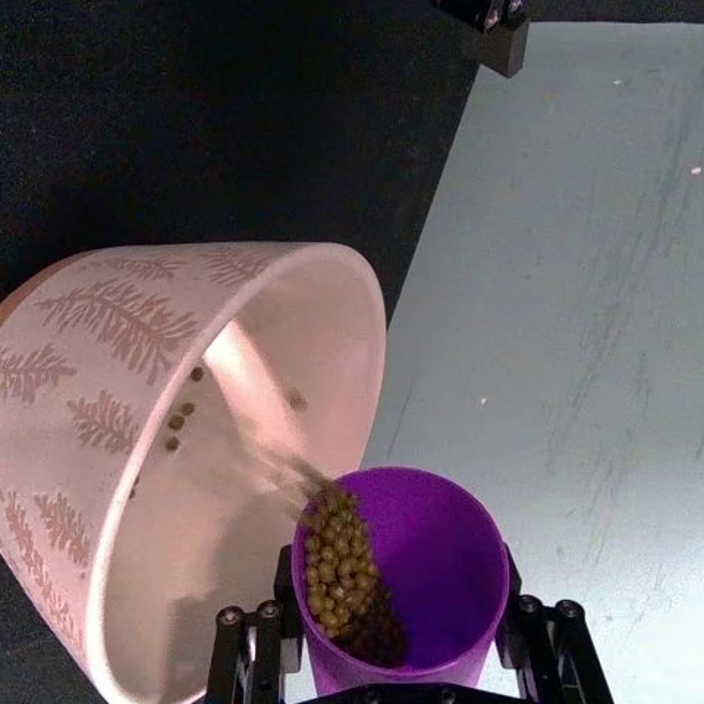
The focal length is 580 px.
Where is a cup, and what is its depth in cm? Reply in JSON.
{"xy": [122, 392], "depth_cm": 11.3}
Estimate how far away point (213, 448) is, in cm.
23.0
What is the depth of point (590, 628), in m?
0.639
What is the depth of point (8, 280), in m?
0.158
